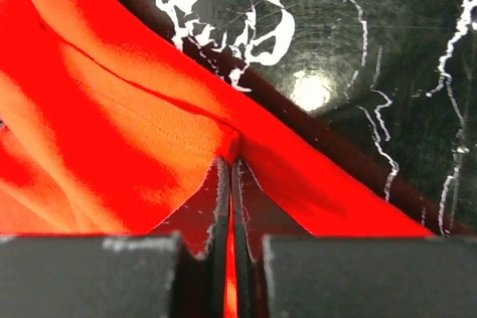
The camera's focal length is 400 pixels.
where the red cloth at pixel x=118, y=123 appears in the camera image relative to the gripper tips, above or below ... Above.
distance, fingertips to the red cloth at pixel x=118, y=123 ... 0.052 meters.
